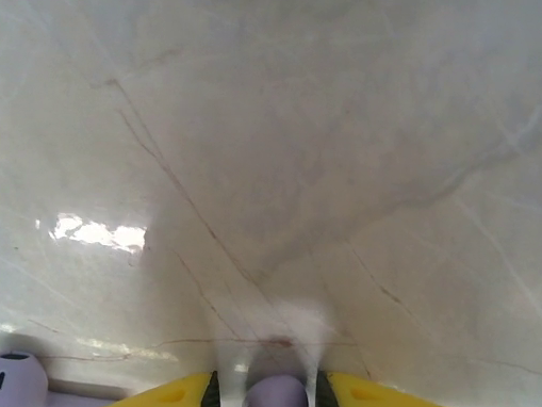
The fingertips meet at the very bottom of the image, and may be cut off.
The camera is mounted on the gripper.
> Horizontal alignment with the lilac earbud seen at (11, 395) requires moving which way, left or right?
left
